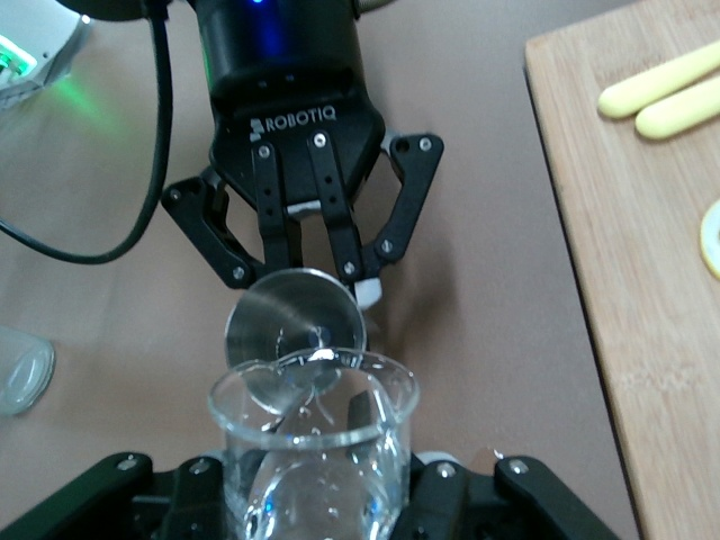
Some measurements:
Query: Estimate how far from the lens pixel column 345, row 477 is. (in inches)
Result: 4.2
Query: From the camera, how far is pixel column 574, row 93? (in inches)
Result: 10.7
Query: I need to know which is nearer the camera, pixel column 52, row 360 or pixel column 516, row 348.
Result: pixel column 516, row 348
Query: Say the depth of pixel column 591, row 246. (in inches)
Result: 9.1
Query: Tell me the distance from the camera to pixel column 46, row 223. (in inches)
Result: 19.9
Query: Estimate the distance between the camera and pixel column 83, row 273. (in inches)
Result: 17.1
Query: How far apart, point to point, are pixel column 345, row 477 and pixel column 83, row 273? (in inches)
Result: 17.0
Query: Based on this photo, what's the distance between pixel column 591, row 246 and pixel column 46, row 223? (in inches)
Result: 22.3
